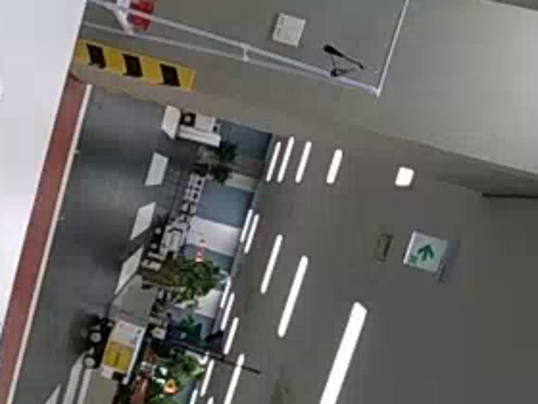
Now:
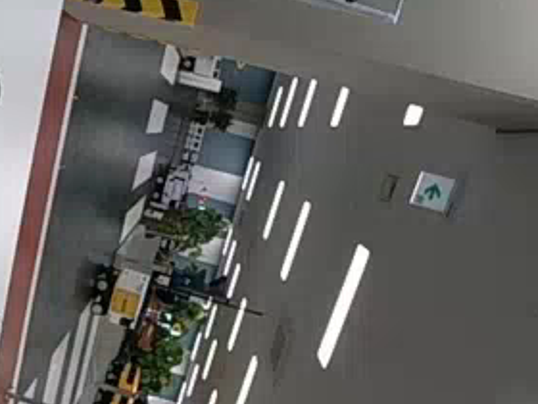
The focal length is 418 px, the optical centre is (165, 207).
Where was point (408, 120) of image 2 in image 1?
[399, 180]
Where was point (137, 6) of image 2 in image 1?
[138, 72]
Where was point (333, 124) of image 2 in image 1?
[329, 181]
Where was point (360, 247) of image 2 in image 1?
[357, 305]
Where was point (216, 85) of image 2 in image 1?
[215, 139]
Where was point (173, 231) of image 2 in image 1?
[170, 283]
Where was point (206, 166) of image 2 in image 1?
[205, 218]
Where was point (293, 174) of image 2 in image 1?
[290, 228]
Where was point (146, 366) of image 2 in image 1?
out of view
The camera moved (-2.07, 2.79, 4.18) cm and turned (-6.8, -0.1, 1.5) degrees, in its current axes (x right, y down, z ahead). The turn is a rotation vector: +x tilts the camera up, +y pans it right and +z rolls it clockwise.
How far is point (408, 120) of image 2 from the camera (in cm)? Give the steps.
In image 1: (399, 180)
Lens distortion: small
Without the rotation = (399, 180) rotated by (6.8, 0.1, -1.5) degrees = (402, 123)
Disparity in x = 402 - 408 = -6 px, too small to triangulate
Depth: about 367.8 cm
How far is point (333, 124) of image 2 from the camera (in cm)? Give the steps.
In image 1: (329, 181)
Lens distortion: small
Without the rotation = (329, 181) rotated by (6.8, 0.1, -1.5) degrees = (331, 126)
Disparity in x = 331 - 333 = -2 px, too small to triangulate
Depth: about 600.8 cm
